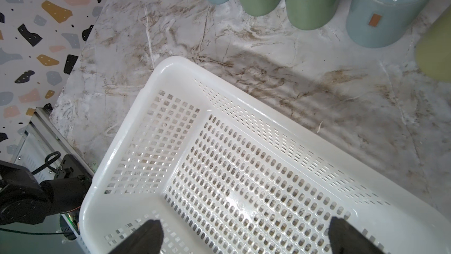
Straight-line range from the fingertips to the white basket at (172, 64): 21.2 centimetres.
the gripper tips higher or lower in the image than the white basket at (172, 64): Lower.
